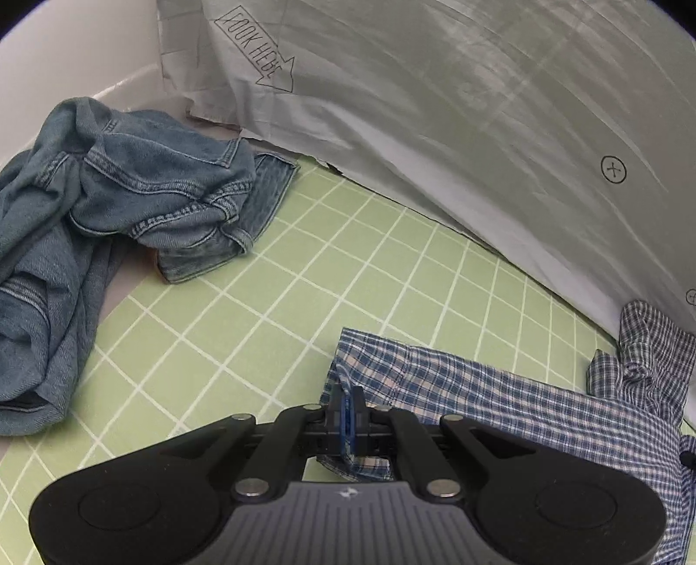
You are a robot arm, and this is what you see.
How much greater is the camera distance to the bench @ x=304, y=283 than to the blue plaid garment @ x=500, y=391? Use a full sentence.
=> Compared with the blue plaid garment @ x=500, y=391, the bench @ x=304, y=283 is farther from the lens by 43 mm.
How far is it from the bench @ x=304, y=283 over to the blue plaid garment @ x=500, y=391? Use a full sentence.
=> In the real scene, the bench @ x=304, y=283 and the blue plaid garment @ x=500, y=391 are separated by 169 mm, point to point.
Which of these is closer to the viewer: the surface at x=92, y=393 or the white sheet @ x=478, y=130? Use a full sentence.
=> Comparing the surface at x=92, y=393 and the white sheet @ x=478, y=130, the smaller distance from the camera belongs to the surface at x=92, y=393.
Which object lies further away from the lens, the surface at x=400, y=318 or the surface at x=235, y=344? Use a full sentence.
=> Between the surface at x=400, y=318 and the surface at x=235, y=344, the greater distance from the camera belongs to the surface at x=400, y=318.
